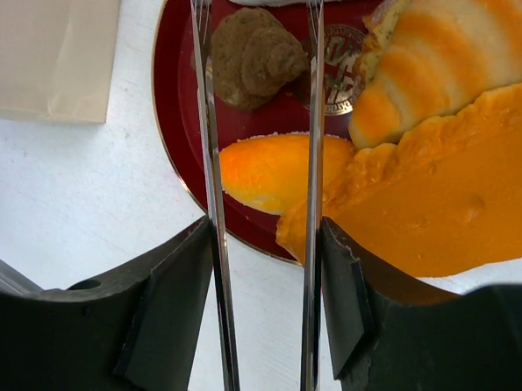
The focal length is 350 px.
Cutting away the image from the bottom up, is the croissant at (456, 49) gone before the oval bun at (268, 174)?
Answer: no
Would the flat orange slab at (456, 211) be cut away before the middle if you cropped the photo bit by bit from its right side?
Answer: yes
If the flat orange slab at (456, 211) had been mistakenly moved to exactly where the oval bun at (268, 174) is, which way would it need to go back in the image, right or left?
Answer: right
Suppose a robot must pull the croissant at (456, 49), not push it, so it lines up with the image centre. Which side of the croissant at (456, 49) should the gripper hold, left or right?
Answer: left
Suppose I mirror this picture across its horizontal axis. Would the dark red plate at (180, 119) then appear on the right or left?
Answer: left
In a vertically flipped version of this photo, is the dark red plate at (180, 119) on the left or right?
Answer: left
